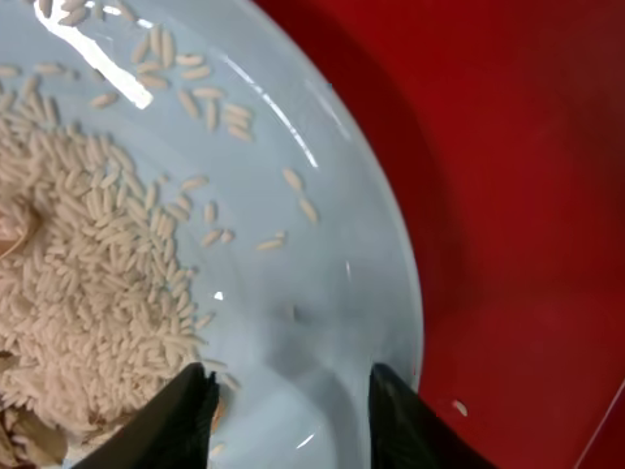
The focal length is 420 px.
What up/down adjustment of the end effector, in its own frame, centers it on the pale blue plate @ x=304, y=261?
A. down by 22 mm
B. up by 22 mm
B. up by 22 mm
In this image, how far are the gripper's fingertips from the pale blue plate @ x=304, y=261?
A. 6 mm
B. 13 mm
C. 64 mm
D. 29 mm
D. 29 mm
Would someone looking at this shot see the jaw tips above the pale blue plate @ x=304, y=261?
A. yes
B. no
B. no
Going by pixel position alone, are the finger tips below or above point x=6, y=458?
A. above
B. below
A. above
